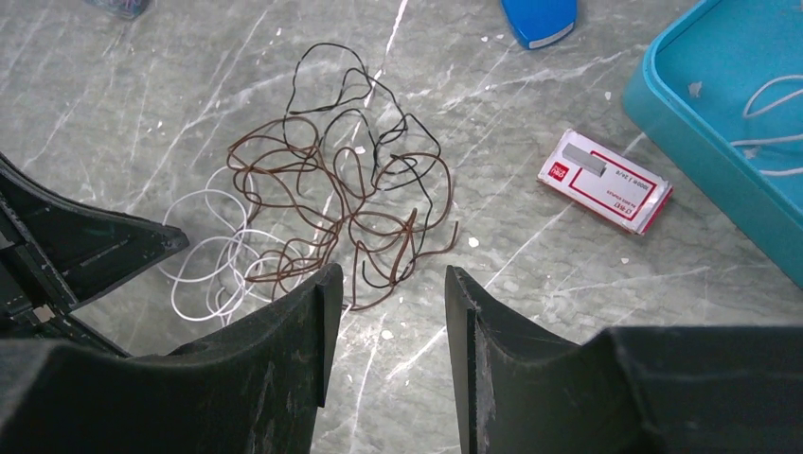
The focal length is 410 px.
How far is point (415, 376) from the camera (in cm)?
30.1
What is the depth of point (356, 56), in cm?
32.1
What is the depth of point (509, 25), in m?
0.288
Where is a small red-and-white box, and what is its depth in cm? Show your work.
Location: (606, 181)
Opposite edges: (551, 154), (659, 212)
Span in pixels = sqrt((659 - 551)^2 + (212 - 154)^2) = 123 px
Actual span: about 7.2 cm
Depth = focal length * actual span / span in pixels = 410 * 7.2 / 123 = 24.0 cm
